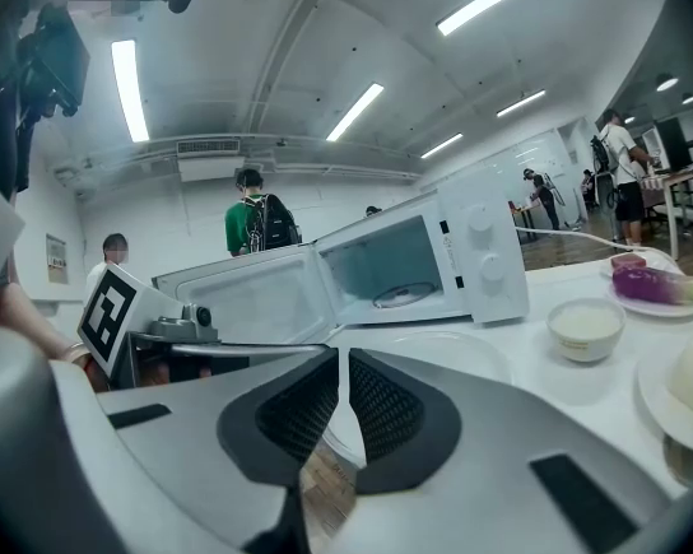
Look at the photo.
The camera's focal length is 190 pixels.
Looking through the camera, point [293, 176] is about 344 centimeters away.
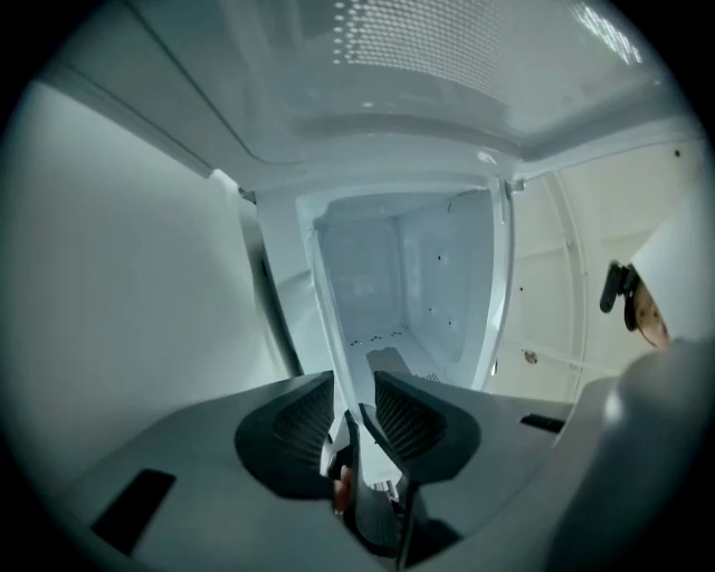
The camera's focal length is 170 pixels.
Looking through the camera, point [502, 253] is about 14 centimeters away.
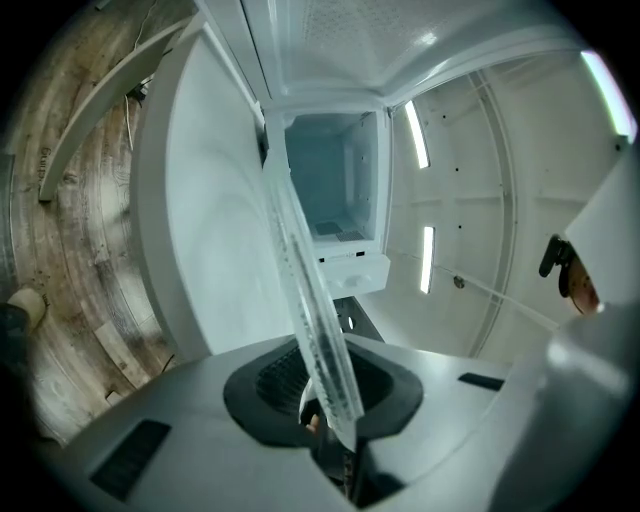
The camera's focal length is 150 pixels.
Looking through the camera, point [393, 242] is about 423 centimeters away.
